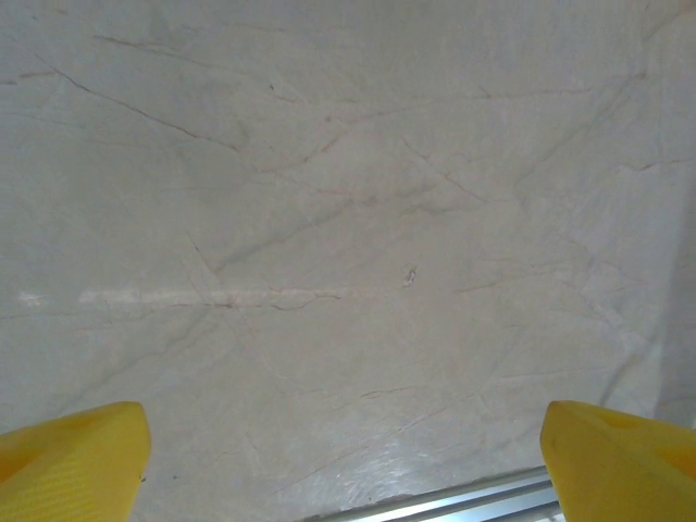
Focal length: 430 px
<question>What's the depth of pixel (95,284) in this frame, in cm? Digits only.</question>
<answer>16.2</answer>
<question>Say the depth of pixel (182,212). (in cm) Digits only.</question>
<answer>16.4</answer>
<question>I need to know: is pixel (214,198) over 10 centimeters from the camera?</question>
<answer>yep</answer>
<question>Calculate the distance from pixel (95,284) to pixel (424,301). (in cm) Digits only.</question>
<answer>15.2</answer>
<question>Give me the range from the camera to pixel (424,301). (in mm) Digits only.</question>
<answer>225</answer>
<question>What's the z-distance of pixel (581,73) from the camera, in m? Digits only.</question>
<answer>0.204</answer>
